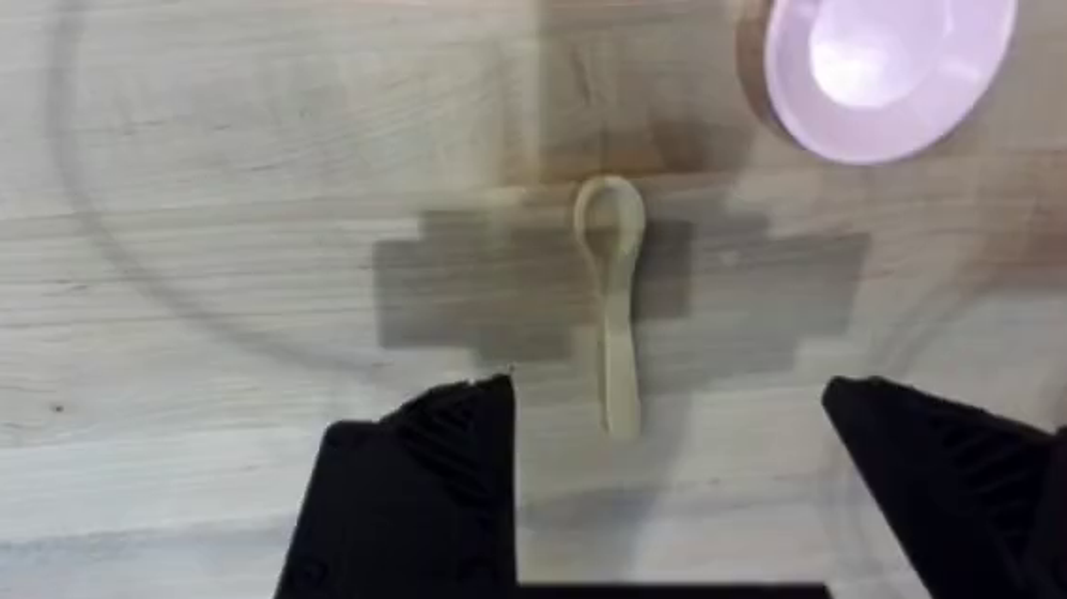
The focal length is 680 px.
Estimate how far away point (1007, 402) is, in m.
0.298
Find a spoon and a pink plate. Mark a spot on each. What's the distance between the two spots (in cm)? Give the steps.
Spoon: pixel (611, 263), depth ≈ 25.0 cm
Pink plate: pixel (880, 64), depth ≈ 22.5 cm
Offset in the image plane ≈ 10.5 cm
Depth offset = 25.0 - 22.5 = 2.5 cm
Straight-line distance = √(offset in the image plane² + depth offset²) = √(10.5² + 2.5²) = 10.8 cm
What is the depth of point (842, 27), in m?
0.220
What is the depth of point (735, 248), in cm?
25.6
